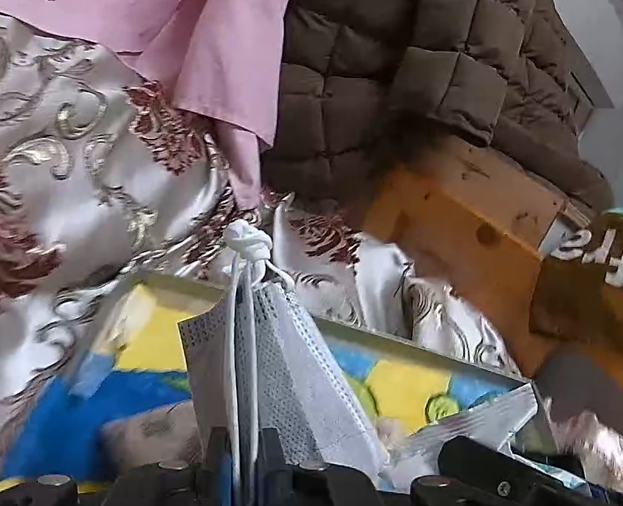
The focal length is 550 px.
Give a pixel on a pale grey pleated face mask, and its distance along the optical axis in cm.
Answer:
[283, 378], 16.5 cm

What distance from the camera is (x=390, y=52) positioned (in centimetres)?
72.9

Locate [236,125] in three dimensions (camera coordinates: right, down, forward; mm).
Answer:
(-90, -159, 670)

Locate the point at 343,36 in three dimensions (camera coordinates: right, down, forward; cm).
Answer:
(5.1, -30.5, 73.6)

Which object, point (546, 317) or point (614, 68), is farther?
point (614, 68)

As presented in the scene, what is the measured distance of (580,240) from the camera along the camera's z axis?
0.57 meters

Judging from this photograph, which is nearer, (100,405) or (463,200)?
(100,405)

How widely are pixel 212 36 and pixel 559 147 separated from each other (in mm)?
536

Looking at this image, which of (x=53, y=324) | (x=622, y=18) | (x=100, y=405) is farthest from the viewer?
(x=622, y=18)

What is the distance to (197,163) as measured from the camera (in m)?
0.60

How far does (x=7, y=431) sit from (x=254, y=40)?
21.44 inches

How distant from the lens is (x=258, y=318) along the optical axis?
0.551ft

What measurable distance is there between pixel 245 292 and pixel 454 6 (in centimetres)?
62.1

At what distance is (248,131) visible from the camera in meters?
0.68

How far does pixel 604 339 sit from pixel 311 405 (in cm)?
46.1

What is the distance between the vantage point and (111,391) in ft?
1.10

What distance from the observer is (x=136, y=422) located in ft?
0.97

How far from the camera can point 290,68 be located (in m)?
0.73
